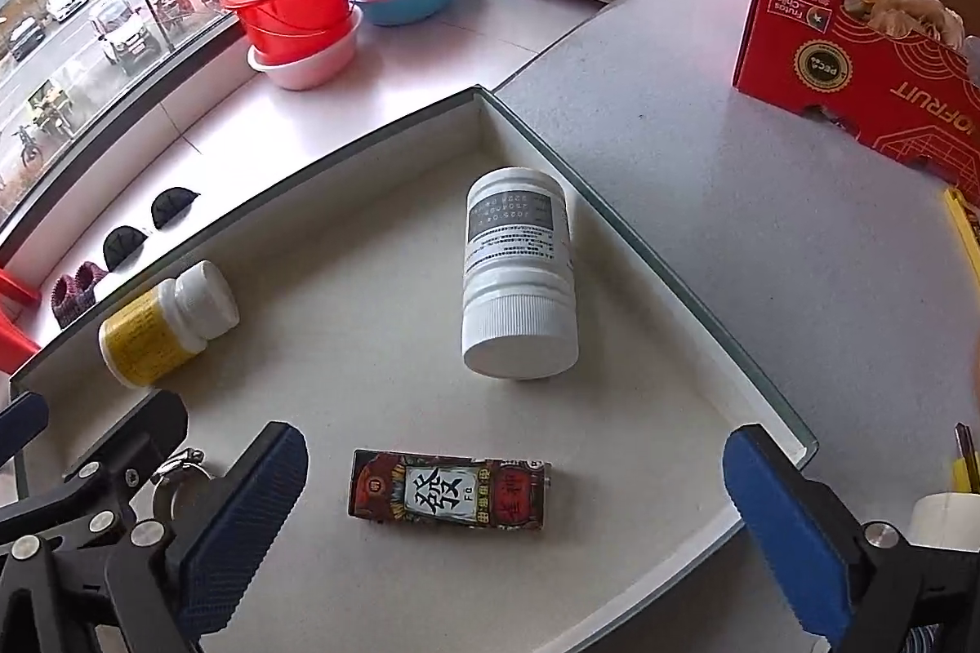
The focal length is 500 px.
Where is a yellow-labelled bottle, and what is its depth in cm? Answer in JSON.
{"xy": [162, 324], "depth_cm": 17.0}
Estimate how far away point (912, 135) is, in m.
0.22
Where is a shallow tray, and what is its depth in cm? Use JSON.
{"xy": [674, 292], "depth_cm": 16.7}
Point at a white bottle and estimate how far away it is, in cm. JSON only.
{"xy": [518, 271], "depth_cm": 16.4}
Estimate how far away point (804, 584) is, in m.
0.07
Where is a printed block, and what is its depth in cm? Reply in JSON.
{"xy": [449, 490], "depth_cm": 15.2}
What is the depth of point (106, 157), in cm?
98.4
